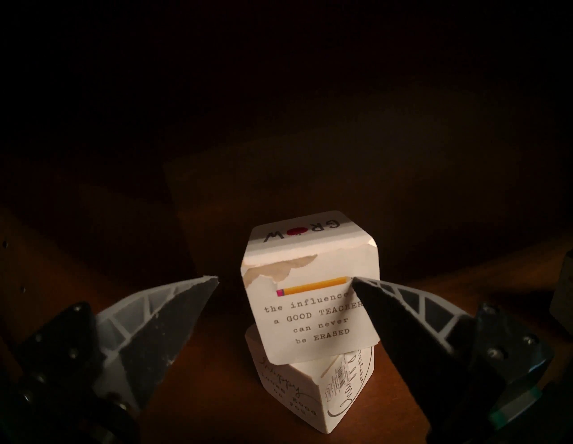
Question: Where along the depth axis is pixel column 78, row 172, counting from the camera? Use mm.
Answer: 162 mm

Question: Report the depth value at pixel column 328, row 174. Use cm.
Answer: 31.1 cm

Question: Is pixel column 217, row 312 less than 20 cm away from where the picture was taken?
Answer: nope

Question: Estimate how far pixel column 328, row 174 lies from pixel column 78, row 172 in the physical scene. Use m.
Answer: 0.288 m

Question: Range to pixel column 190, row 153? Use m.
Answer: 0.306 m

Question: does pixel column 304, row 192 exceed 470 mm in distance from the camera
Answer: nope

